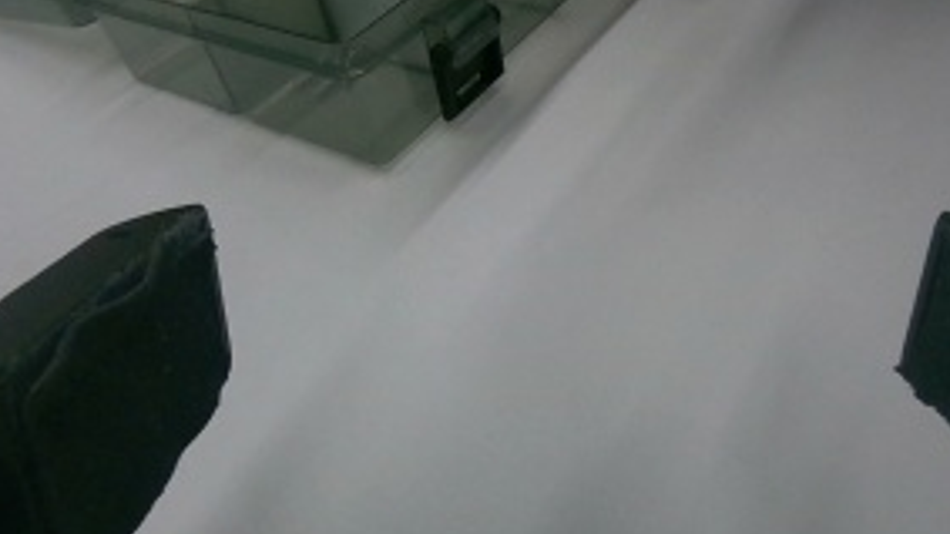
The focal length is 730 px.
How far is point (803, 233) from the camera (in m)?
0.178
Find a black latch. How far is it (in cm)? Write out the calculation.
Location: (461, 31)
Endpoints: (461, 2), (469, 106)
Apparent size = √((469 - 461)² + (106 - 2)²) = 104 px
Physical size ≈ 3.0 cm
Depth = focal length · physical size / apparent size = 730 · 3.0 / 104 = 21.1 cm
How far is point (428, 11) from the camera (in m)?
0.197
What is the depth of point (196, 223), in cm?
8.3
